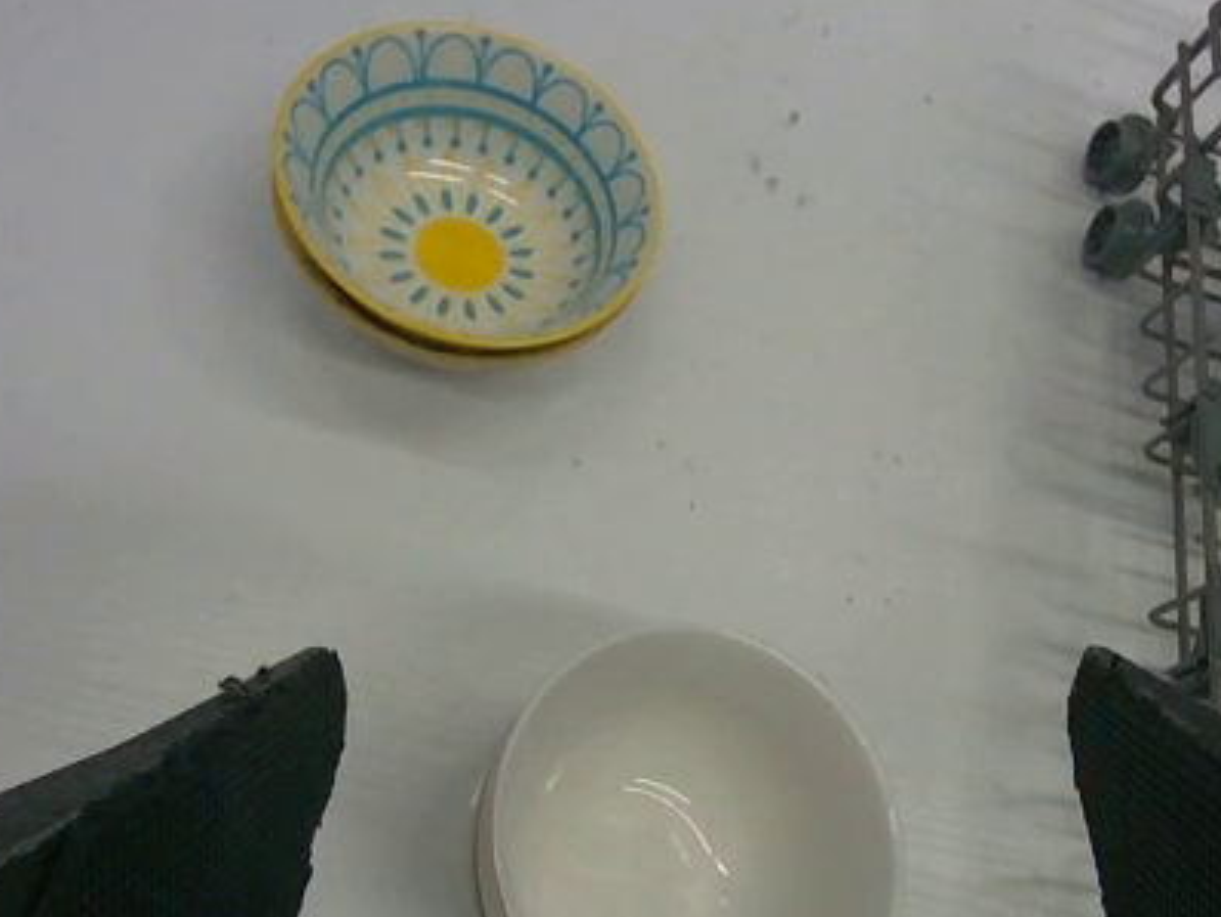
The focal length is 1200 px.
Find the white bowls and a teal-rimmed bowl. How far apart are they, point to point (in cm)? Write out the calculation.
White bowls: pixel (685, 847), depth ≈ 36.7 cm
Teal-rimmed bowl: pixel (467, 197), depth ≈ 42.1 cm
Difference in the image plane ≈ 22.9 cm
Depth difference = 42.1 − 36.7 = 5.4 cm
Straight-line distance = √(difference in the image plane² + depth difference²) = √(22.9² + 5.4²) = 23.5 cm
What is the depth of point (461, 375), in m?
0.422
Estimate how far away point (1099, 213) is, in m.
0.532
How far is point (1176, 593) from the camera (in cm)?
48.6
